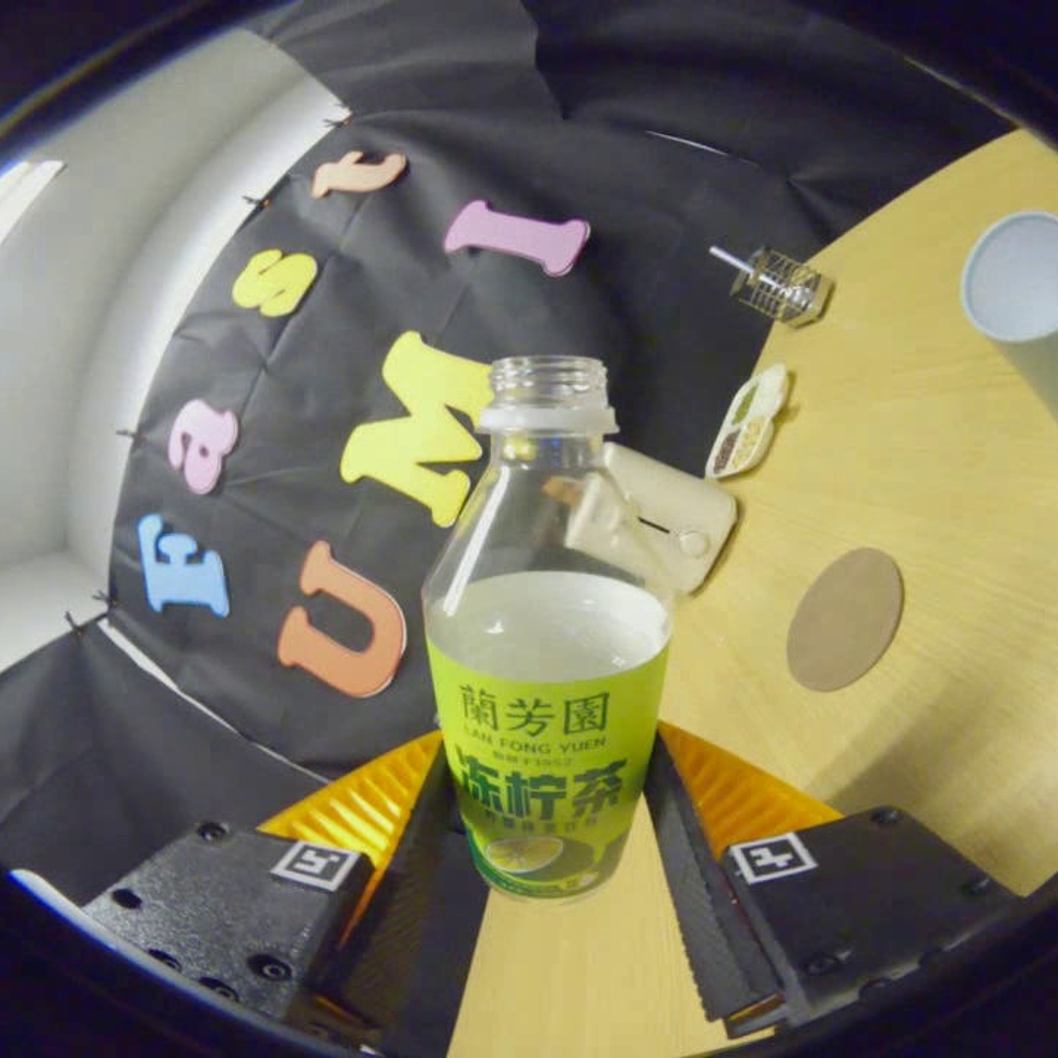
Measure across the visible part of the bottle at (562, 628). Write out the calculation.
Physical size ≈ 5.4 cm
Opposite edges: (423, 610), (667, 642)
Apparent size = √((667 - 423)² + (642 - 610)²) = 246 px
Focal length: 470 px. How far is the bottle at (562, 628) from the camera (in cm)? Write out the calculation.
Distance = focal length × physical size / apparent size = 470 × 5.4 / 246 = 10.3 cm
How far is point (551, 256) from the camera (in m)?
0.76
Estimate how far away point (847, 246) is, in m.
0.49
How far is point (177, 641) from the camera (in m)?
0.90
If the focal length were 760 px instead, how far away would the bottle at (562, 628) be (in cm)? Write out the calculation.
Distance = focal length × physical size / apparent size = 760 × 5.4 / 246 = 16.7 cm
